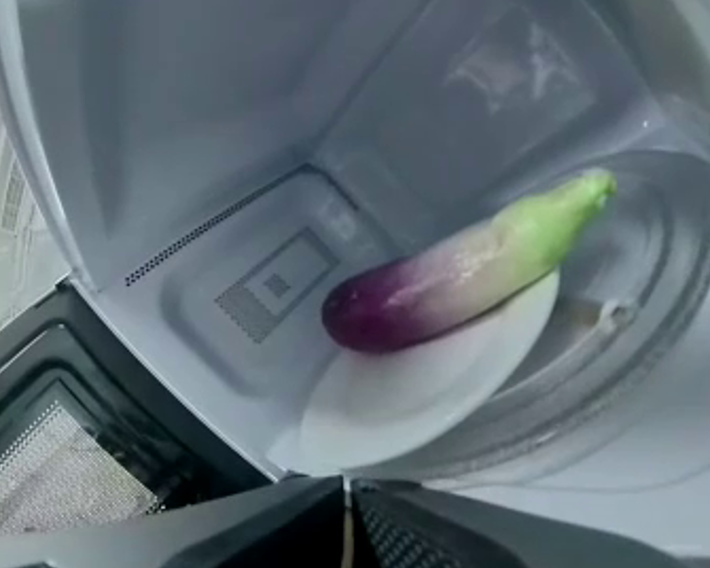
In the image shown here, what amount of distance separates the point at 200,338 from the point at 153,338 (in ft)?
0.120

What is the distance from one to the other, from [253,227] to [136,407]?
18.1cm

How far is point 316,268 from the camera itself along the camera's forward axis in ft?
1.076

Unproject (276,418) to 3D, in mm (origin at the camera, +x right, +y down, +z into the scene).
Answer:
(-58, 99, 220)

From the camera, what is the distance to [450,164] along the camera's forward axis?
28.7 centimetres

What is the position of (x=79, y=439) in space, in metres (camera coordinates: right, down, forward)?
(-0.190, 0.102, 0.162)

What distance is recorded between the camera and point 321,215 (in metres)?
0.341

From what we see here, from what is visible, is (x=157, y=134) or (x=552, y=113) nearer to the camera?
(x=157, y=134)

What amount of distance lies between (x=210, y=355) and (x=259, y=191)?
6.08 inches

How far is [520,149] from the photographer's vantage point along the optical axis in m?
0.247

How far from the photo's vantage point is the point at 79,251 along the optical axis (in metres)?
0.137

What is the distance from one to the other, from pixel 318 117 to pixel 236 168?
10.0cm

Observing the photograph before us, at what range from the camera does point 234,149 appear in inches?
8.05

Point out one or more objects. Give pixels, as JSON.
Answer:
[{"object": "white plate", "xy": [410, 382]}, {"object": "glass turntable", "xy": [683, 302]}, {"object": "purple eggplant", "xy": [463, 280]}]

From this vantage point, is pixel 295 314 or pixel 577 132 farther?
pixel 295 314

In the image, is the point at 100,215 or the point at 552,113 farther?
the point at 552,113

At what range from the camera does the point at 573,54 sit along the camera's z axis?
0.177 meters

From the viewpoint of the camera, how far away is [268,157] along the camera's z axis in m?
0.259
